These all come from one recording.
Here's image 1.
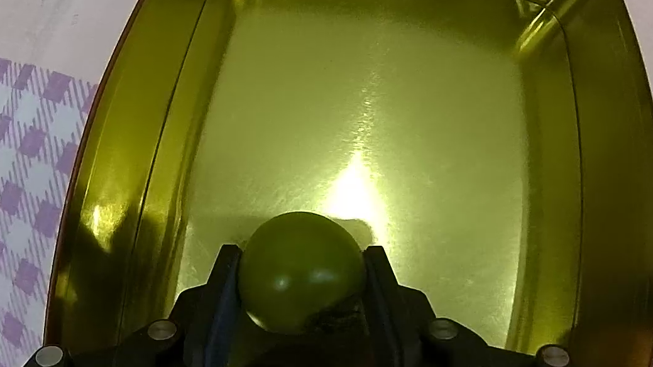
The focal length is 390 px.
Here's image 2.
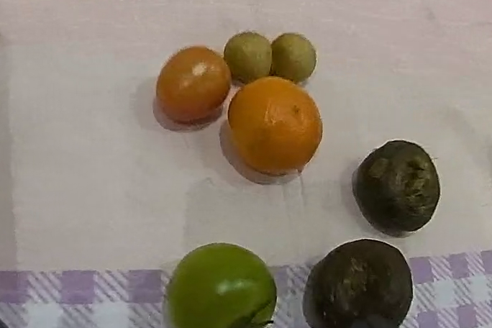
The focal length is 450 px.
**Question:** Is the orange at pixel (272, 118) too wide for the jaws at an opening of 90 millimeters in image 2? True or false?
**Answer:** False.

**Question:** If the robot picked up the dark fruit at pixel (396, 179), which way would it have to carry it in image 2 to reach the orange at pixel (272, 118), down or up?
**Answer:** Up.

